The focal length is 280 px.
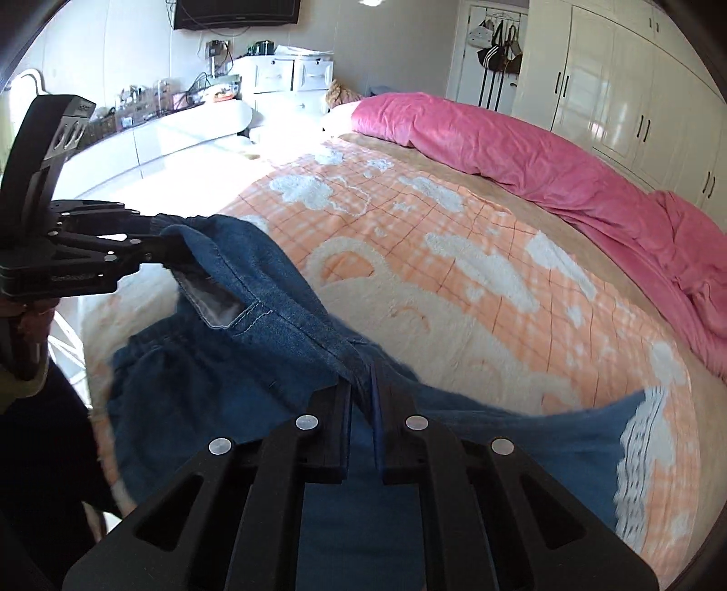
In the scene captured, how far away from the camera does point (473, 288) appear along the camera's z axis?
31.0 centimetres

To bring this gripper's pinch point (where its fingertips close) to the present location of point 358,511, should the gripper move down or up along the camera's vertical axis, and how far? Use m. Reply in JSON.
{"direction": "down", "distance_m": 0.083}

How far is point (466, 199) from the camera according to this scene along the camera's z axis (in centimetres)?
48.9

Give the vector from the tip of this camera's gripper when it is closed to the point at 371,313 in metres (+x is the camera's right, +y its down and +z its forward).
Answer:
(0.009, -0.023, 0.141)

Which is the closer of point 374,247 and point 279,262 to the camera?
point 279,262

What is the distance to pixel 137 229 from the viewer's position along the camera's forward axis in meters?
0.15

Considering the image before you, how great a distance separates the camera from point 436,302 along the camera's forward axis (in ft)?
0.95

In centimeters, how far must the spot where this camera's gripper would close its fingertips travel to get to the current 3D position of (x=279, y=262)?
7.9

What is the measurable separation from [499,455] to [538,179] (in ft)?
2.37

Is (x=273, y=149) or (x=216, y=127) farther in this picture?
(x=216, y=127)

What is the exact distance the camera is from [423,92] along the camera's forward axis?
2.28m

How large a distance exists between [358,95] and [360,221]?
1670 mm

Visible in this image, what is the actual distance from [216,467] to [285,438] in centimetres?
2.1

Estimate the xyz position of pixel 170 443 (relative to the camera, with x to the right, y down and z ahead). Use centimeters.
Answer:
(-13.2, 9.9, 14.0)

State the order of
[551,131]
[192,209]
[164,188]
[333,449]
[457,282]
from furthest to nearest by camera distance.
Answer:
[551,131] → [164,188] → [192,209] → [457,282] → [333,449]

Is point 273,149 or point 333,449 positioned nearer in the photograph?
point 333,449

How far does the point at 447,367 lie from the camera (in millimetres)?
235

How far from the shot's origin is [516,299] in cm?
30.2

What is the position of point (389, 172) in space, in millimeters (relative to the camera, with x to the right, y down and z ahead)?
(59, -265, 540)

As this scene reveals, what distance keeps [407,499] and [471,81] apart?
11.755 feet

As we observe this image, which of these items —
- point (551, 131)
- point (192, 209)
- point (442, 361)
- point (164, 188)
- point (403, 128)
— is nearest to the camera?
point (442, 361)

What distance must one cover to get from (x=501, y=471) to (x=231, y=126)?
4.877 ft

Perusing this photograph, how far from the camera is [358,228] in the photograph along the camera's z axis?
370 mm

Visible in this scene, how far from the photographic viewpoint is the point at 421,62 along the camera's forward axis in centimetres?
197.2

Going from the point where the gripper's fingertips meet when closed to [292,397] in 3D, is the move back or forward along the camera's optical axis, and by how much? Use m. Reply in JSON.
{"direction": "forward", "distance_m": 0.045}

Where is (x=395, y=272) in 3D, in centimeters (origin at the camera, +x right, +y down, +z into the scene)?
(4.0, -3.0, 31.6)

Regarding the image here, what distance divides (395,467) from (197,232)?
170 mm
